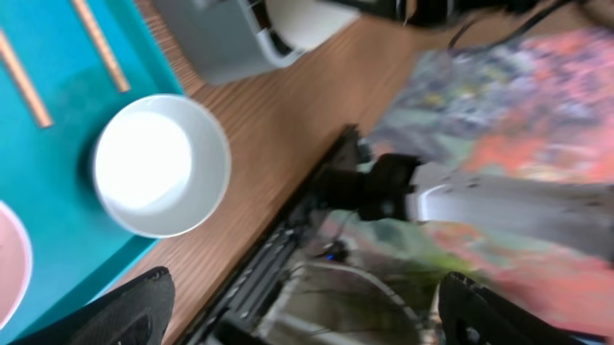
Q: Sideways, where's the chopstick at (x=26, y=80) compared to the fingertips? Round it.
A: 8 in left
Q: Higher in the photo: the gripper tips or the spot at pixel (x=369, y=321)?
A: the gripper tips
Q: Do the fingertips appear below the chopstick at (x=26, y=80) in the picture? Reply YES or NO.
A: YES
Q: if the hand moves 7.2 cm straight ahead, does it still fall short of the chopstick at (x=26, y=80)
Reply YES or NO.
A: YES
